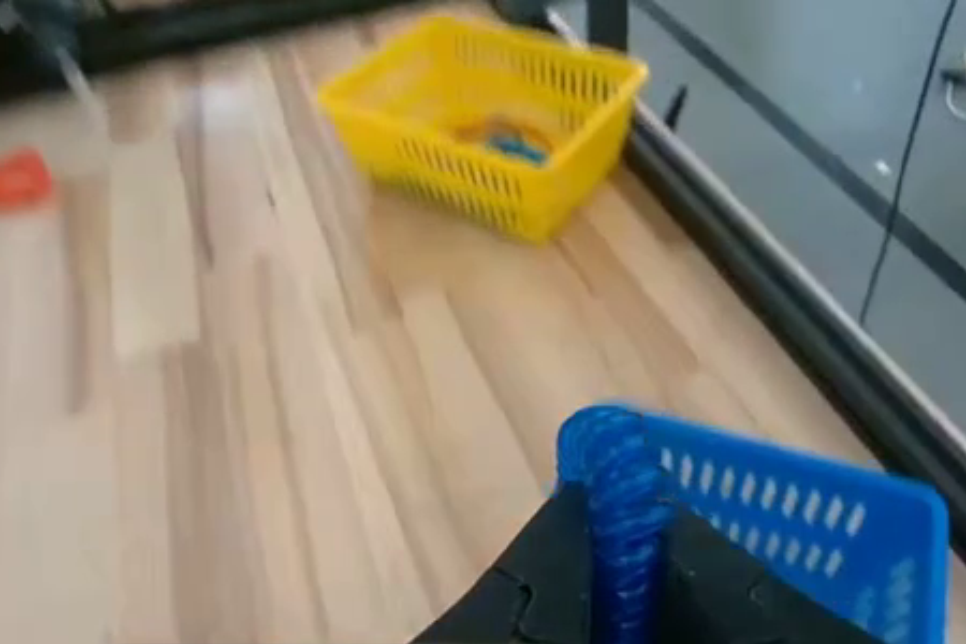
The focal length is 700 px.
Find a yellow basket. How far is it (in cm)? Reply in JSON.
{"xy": [484, 112], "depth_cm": 44.4}
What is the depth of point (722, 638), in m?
0.062
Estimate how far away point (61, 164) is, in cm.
44.4
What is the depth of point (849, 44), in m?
2.175
